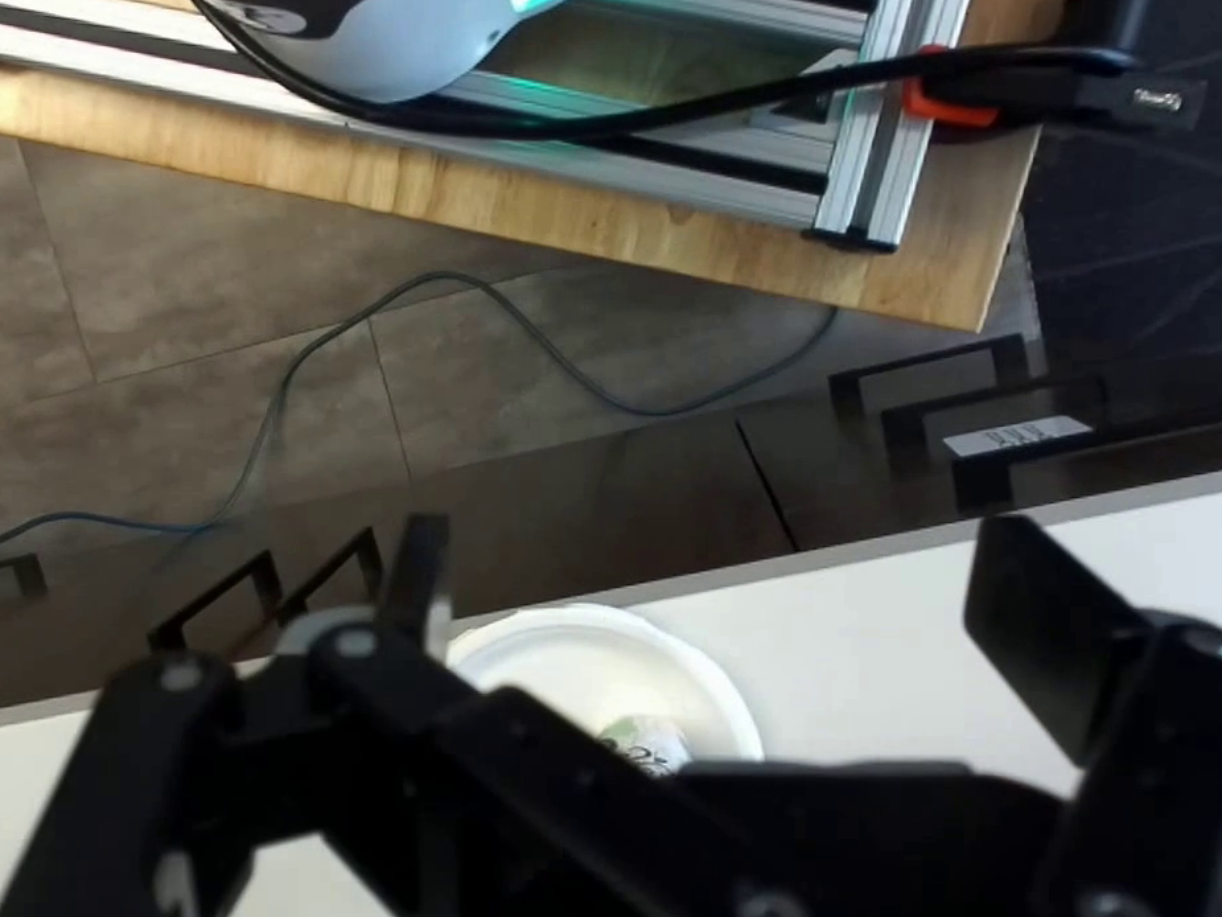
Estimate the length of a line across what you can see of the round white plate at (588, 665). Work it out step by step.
True span ≈ 17.1 cm
Opposite edges: (497, 621), (762, 752)
Span in the image = √((762 − 497)² + (752 − 621)²) = 296 px
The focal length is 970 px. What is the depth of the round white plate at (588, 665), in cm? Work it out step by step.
Depth = focal length × true span / span in the image = 970 × 17.1 / 296 = 56.0 cm
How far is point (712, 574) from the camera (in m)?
0.591
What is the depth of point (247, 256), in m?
1.457
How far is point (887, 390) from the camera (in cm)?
107.0
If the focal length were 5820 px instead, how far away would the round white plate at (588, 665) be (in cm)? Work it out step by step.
Depth = focal length × true span / span in the image = 5820 × 17.1 / 296 = 336.2 cm
